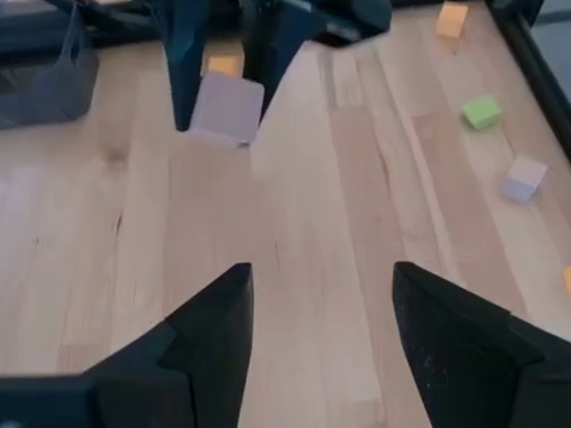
<question>Say which is nearer to the lens: the spot at <127, 305> or the spot at <262, 132>.</question>
<answer>That's the spot at <127, 305>.</answer>
<question>Say which is nearer to the lens: the spot at <109, 275> or the spot at <326, 55>.</question>
<answer>That's the spot at <109, 275>.</answer>
<question>Say which is nearer to the lens: the spot at <87, 144> or the spot at <232, 259>.</question>
<answer>That's the spot at <232, 259>.</answer>
<question>Work out how far the spot at <499, 231> is from the camera's viewpoint. Give it in cm.</question>
<answer>Close to 41.3 centimetres.</answer>
<question>Roughly how far is the spot at <262, 132> from the spot at <499, 231> in the actual scene (cm)?</question>
<answer>Approximately 27.5 centimetres.</answer>
<question>Measure the straight-line distance from the spot at <326, 55> to the spot at <109, 275>. Give it in cm.</question>
<answer>roughly 37.6 centimetres</answer>
<question>Could you work out the distance between the spot at <87, 144> and the spot at <127, 305> (cm)?</question>
<answer>Around 21.8 centimetres.</answer>
